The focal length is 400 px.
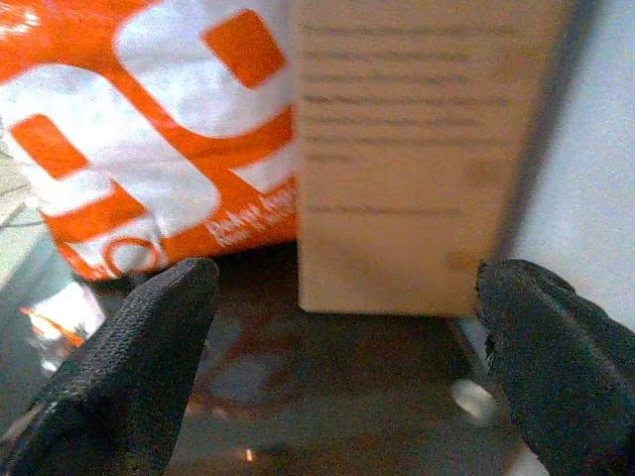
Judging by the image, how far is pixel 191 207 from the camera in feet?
1.33

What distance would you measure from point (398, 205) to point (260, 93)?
0.16m

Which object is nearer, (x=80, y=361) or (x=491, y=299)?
(x=80, y=361)

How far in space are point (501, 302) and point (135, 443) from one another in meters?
0.08

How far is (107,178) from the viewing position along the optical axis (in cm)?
37.7

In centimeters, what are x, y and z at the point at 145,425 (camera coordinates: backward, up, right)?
(-6.4, -3.1, -2.7)

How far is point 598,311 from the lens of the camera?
0.07 m

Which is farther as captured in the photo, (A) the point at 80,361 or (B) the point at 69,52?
(B) the point at 69,52

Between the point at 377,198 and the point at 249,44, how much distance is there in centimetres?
16.9

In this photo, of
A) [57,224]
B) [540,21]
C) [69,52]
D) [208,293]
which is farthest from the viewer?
[57,224]

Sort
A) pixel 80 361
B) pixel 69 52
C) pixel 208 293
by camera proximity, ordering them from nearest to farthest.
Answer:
1. pixel 80 361
2. pixel 208 293
3. pixel 69 52

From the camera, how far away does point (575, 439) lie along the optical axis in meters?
0.07

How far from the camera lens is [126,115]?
34.9cm

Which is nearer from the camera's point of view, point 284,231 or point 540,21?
point 540,21

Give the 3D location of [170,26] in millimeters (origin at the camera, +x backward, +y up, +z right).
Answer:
(-323, 167, -118)

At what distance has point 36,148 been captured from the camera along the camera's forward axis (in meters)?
0.36

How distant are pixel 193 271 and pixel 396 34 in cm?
23.8

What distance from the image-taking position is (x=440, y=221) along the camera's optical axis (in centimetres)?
34.9

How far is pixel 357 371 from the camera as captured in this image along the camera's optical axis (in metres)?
0.37

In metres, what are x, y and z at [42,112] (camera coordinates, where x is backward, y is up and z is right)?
(-0.343, 0.103, -0.235)

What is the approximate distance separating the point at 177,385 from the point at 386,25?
10.28 inches

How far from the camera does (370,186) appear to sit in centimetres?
33.4

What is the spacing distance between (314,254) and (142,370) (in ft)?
1.03
